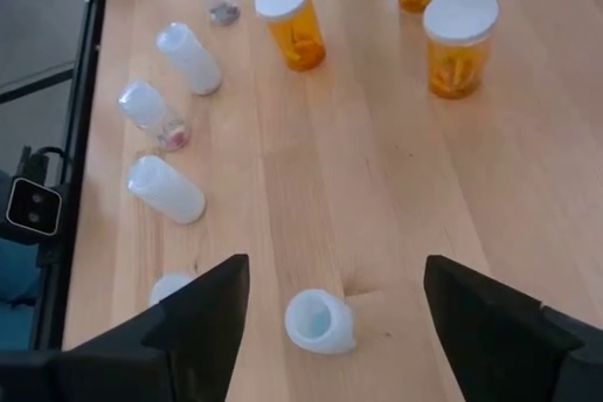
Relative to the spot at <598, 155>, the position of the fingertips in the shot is lower.
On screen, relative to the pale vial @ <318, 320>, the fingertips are higher.
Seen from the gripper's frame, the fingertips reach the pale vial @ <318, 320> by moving 5 millimetres to the left, 72 millimetres down and 71 millimetres forward.
